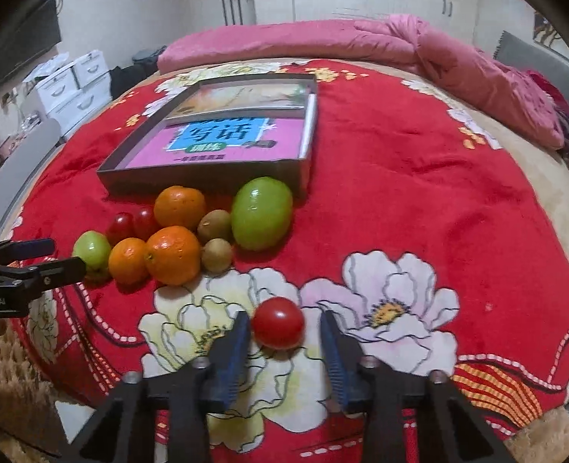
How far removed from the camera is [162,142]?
0.883ft

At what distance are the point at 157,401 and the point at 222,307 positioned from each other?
0.269ft

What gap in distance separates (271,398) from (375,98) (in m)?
0.404

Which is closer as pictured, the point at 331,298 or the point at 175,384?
the point at 175,384

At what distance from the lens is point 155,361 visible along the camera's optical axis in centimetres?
11.7

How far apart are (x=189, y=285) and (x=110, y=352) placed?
0.280ft

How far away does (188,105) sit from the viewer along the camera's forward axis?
0.330m

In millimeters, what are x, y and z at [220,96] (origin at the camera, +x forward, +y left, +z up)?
(339, 107, 230)

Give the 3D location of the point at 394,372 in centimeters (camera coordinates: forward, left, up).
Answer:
(6.5, -3.9, -4.9)

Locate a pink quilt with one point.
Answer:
(404, 46)

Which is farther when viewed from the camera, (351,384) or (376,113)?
(376,113)

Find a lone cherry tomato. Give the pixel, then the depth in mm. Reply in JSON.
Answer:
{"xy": [278, 324], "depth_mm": 112}

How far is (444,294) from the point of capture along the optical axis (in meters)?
0.125

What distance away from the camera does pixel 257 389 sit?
4.18 inches

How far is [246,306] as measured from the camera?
0.447ft

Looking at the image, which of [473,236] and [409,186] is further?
[409,186]

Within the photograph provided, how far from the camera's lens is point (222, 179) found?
18.3 centimetres

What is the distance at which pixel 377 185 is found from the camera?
0.624ft

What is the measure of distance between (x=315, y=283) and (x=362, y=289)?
29 mm
